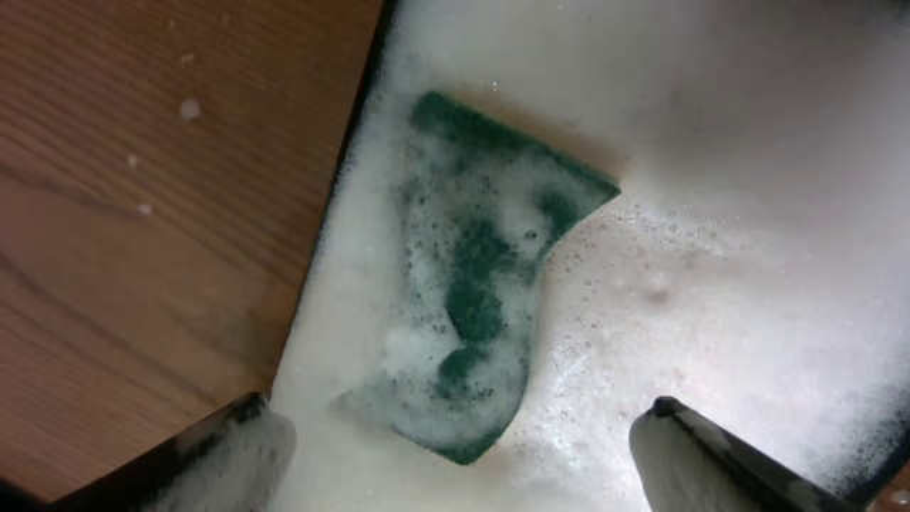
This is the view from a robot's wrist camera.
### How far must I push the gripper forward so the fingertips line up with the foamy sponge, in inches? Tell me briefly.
3.2 inches along the approach axis.

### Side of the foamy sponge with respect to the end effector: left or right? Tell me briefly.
For the foamy sponge, it's right.

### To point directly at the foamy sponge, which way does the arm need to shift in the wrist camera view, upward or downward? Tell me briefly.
Up, in the camera frame.

